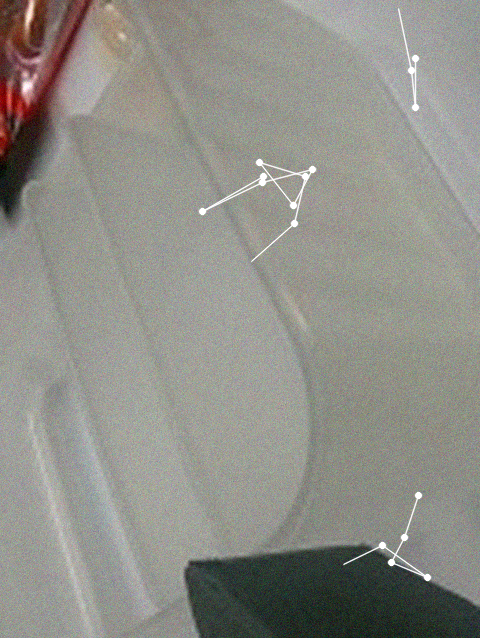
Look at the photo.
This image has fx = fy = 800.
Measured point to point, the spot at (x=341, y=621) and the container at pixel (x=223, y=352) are 12.0 cm apart.
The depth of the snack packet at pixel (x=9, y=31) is 33.8 cm.
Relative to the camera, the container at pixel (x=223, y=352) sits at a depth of 19.9 cm.
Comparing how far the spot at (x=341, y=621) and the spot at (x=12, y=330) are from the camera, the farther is the spot at (x=12, y=330).
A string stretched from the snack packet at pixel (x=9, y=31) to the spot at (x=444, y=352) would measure 27.2 cm.
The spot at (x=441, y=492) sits 14.4 cm from the camera.
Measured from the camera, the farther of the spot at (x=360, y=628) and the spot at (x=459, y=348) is the spot at (x=459, y=348).
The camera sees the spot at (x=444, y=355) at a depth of 13.7 cm.
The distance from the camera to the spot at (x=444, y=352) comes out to 13.7 cm.
